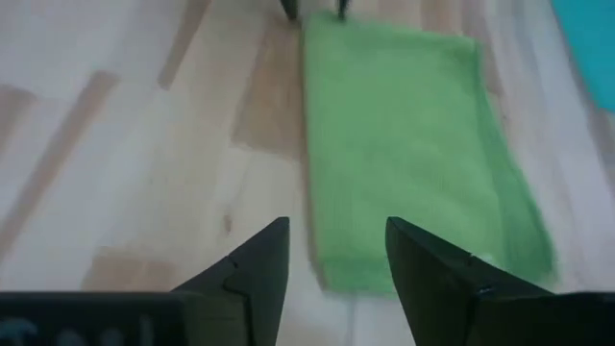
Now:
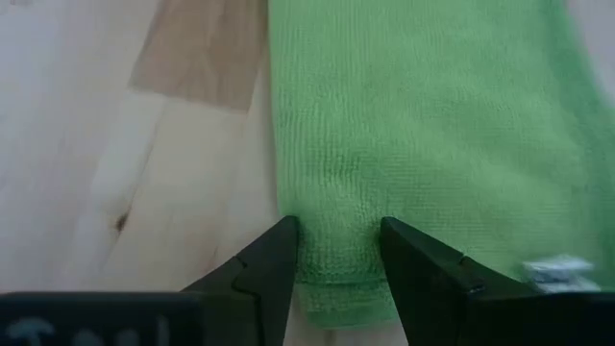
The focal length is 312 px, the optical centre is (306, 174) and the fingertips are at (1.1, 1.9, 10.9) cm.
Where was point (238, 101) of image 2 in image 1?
[292, 152]
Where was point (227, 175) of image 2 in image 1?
[286, 199]
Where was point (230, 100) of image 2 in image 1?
[288, 152]
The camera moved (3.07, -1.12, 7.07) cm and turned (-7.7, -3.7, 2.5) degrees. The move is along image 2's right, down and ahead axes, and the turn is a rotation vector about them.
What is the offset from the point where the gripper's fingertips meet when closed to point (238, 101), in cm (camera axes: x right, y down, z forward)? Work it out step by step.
Same point in image 1: (292, 152)
Lens distortion: small
Corrected for the turn = (292, 152) rotated by (7.7, 3.7, -2.5) degrees = (310, 109)
Parallax in x = 310 - 238 = 72 px
Pixels from centre = 310 - 306 = 4 px
Depth = (focal length * move right - pixels from centre * move ahead) / parallax = (312 * 3.07 - 4 * 7.07) / 72 = (957.84 - 28.28) / 72 = 929.56 / 72 = 12.9 cm
Right of the camera = (x - centre x) * depth / focal length = (238 - 306) * 12.9 / 312 = -2.8 cm
Down from the camera = (y - centre y) * depth / focal length = (101 - 174) * 12.9 / 312 = -3.0 cm
From the fingertips = (right, down, depth) - fingertips = (-2.8, -3.0, 12.9) - (1.1, 1.9, 10.9) = (-3.9, -4.9, 2.0) cm
Would the fingertips close on that exact spot? no
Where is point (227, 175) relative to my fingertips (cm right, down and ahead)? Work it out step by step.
Same point in image 1: (286, 199)
Lens distortion: small
Corrected for the turn = (286, 199) rotated by (7.7, 3.7, -2.5) degrees = (306, 157)
Parallax in x = 306 - 227 = 79 px
Pixels from centre = 306 - 306 = 0 px
Depth = (focal length * move right - pixels from centre * move ahead) / parallax = (312 * 3.07 - 0 * 7.07) / 79 = (957.84 - 0) / 79 = 957.84 / 79 = 12.1 cm
Right of the camera = (x - centre x) * depth / focal length = (227 - 306) * 12.1 / 312 = -3.1 cm
Down from the camera = (y - centre y) * depth / focal length = (175 - 174) * 12.1 / 312 = 0.0 cm
From the fingertips = (right, down, depth) - fingertips = (-3.1, 0.0, 12.1) - (1.1, 1.9, 10.9) = (-4.2, -1.9, 1.2) cm
Would the fingertips close on that exact spot? no
